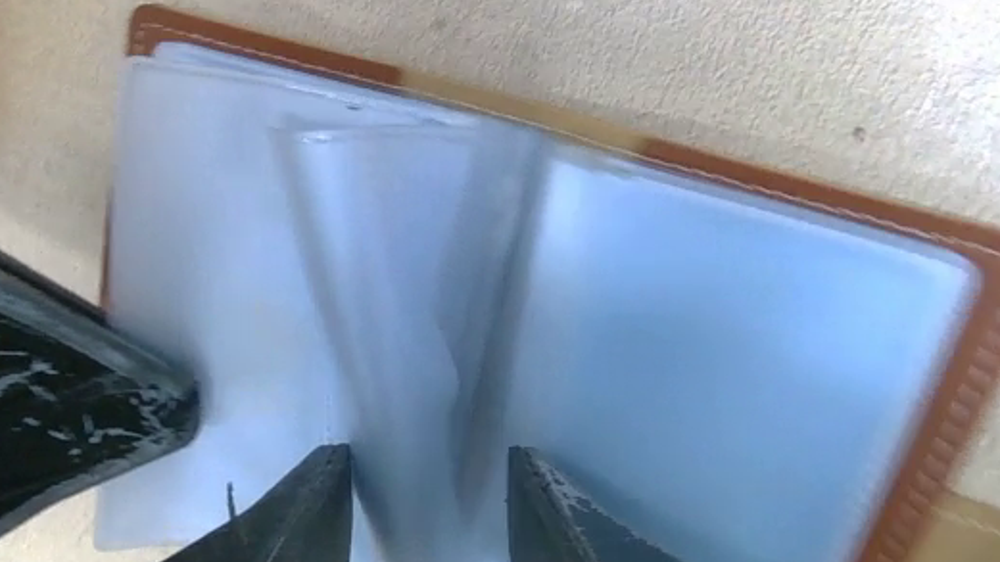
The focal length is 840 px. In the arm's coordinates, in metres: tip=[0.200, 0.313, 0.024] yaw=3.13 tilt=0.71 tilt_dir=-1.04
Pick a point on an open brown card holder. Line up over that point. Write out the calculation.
Open brown card holder: pixel (743, 373)
Where the gripper would land: (430, 472)
Error right in the image ≈ 0.051 m
Error up in the image ≈ 0.021 m
Image right, in the arm's axes = (cos(yaw), sin(yaw)) = (cos(3.13), sin(3.13)) = (-1.000, 0.012)
Image up, in the arm's axes = (-sin(yaw), cos(yaw)) = (-0.012, -1.000)
Move = error right × image right + error up × image up = 0.051 × (-1.000, 0.012) + 0.021 × (-0.012, -1.000) = (-0.051, -0.020) m
New position = tip + move = (0.200, 0.313) + (-0.051, -0.020) = (0.149, 0.293) m
Distance to move = √((-0.051)² + (-0.020)²) = 0.055 m
Lined up before the move (within 0.02 m)? 0.055 ≥ 0.02, so no
